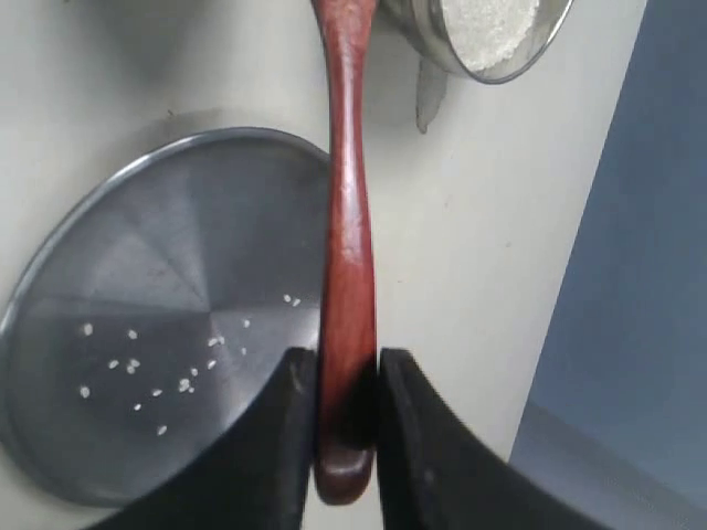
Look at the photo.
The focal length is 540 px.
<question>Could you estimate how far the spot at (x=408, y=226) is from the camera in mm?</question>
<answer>~390 mm</answer>
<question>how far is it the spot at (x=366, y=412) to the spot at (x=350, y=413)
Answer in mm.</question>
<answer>~4 mm</answer>
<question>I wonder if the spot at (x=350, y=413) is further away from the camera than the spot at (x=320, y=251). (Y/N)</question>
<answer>N</answer>
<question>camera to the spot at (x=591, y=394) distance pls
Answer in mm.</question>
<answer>~992 mm</answer>
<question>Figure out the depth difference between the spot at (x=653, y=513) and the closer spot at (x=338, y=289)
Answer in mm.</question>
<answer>~866 mm</answer>
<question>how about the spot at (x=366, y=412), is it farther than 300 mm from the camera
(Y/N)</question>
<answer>N</answer>
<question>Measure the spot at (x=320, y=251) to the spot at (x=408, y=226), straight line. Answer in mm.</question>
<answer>~92 mm</answer>
